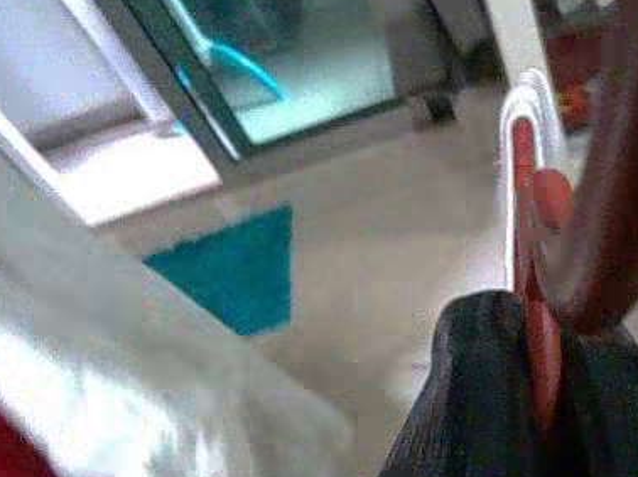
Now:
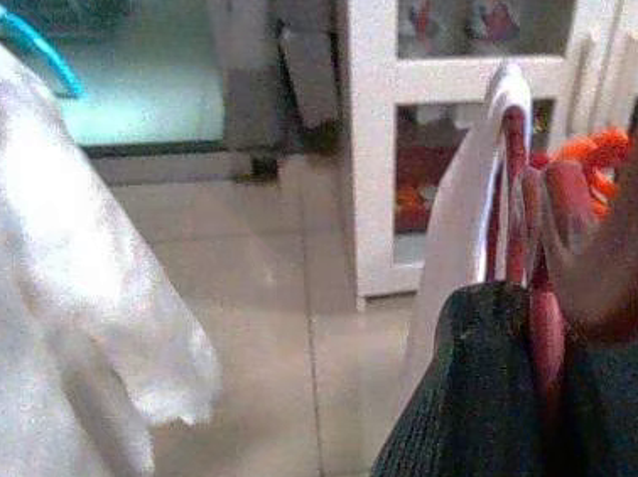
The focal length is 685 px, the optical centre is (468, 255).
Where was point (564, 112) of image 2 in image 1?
out of view
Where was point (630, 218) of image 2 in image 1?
on the gripper
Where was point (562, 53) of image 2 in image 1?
out of view
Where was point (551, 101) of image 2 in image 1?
out of view
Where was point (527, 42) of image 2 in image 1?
out of view
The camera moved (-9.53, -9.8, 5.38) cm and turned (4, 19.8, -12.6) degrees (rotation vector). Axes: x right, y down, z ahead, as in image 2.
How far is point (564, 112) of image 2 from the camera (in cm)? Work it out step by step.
Match in image 1: out of view, so can't triangulate
Depth by eye ≈ 97.2 cm
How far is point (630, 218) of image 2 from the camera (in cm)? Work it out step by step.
Match in image 1: it moves with the camera, so can't triangulate
Depth by eye ≈ 5.5 cm
